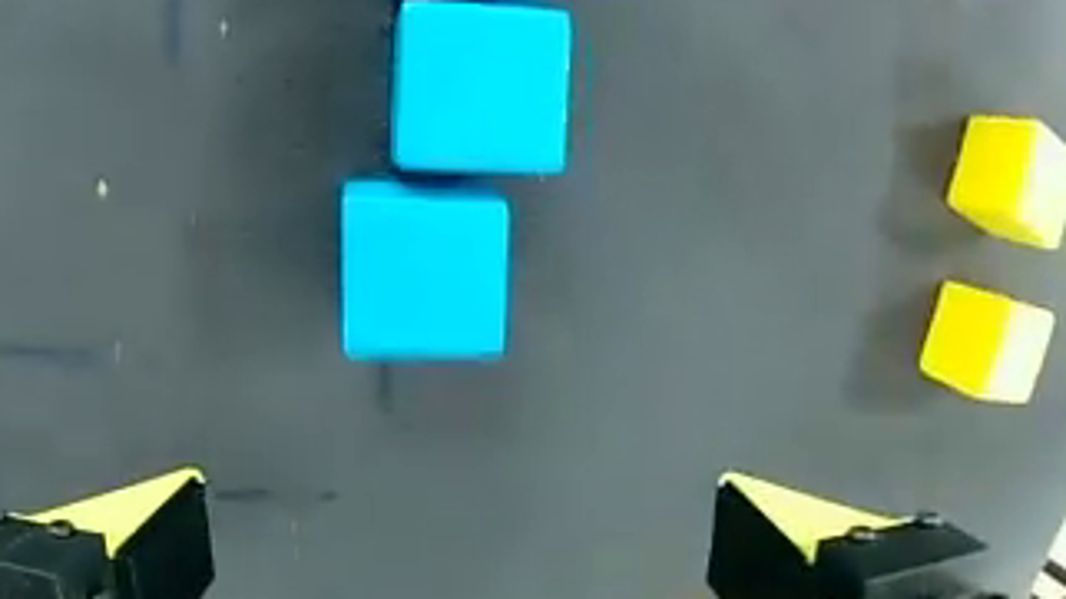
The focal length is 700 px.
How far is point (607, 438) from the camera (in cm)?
17.1
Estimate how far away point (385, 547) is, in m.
0.167
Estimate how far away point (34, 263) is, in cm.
14.2
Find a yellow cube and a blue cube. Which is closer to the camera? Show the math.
Yellow cube: at (1011, 183), depth ≈ 15.2 cm
Blue cube: at (422, 249), depth ≈ 12.4 cm
Compare the depths: 12.4 < 15.2
Closer to the camera: blue cube
